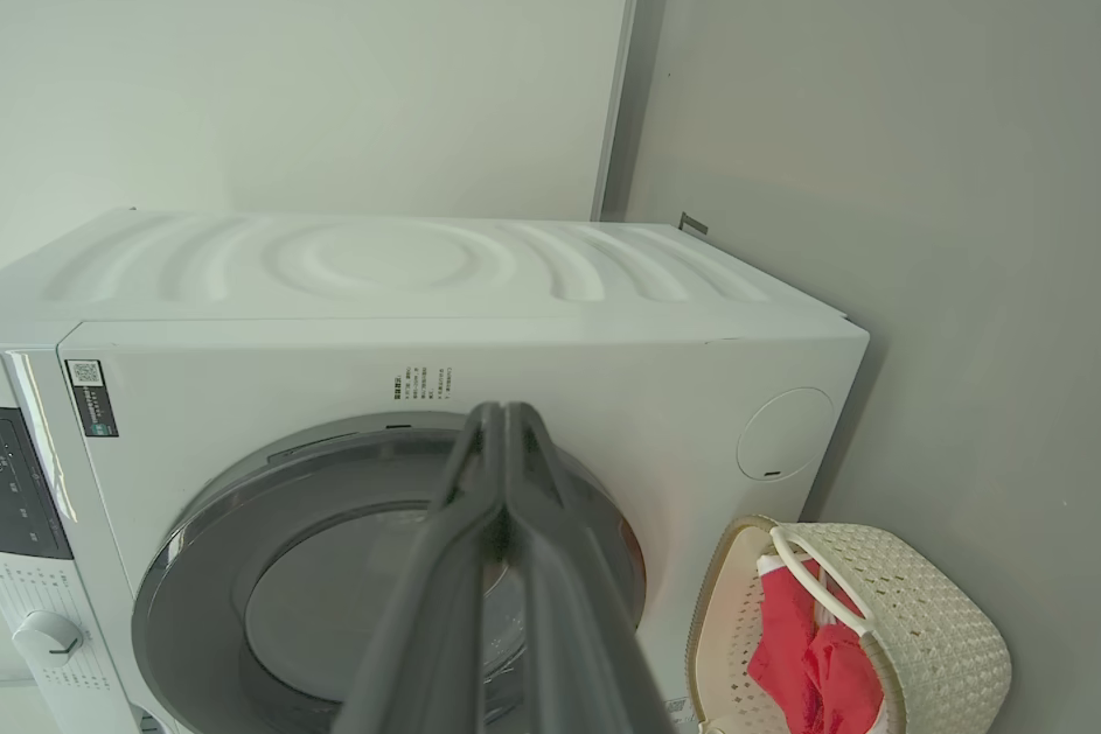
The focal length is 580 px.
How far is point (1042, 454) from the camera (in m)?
0.418
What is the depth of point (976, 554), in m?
0.463
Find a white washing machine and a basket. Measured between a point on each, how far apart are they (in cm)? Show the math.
White washing machine: at (195, 388), depth ~ 42.0 cm
Basket: at (932, 641), depth ~ 40.8 cm
Offset across the image ~ 57.1 cm
Depth offset = 42.0 - 40.8 = 1.2 cm
Total distance = sqrt(offset across the image**2 + depth offset**2) = sqrt(57.1**2 + 1.2**2) = 57.1 cm
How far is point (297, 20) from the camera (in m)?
0.828
